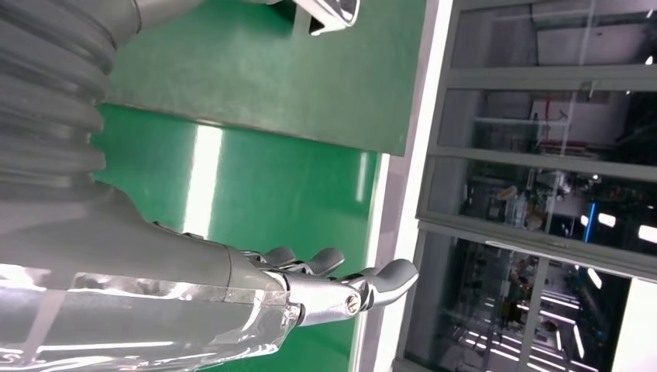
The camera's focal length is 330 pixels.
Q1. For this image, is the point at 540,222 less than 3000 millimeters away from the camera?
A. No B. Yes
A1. B. Yes

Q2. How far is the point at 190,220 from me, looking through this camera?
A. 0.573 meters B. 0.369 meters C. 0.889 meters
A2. B. 0.369 meters

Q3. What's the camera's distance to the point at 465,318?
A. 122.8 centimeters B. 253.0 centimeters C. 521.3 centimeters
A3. B. 253.0 centimeters

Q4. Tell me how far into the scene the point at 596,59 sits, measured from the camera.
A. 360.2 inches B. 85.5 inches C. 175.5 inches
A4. B. 85.5 inches

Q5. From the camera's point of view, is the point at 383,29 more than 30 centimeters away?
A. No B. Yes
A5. B. Yes

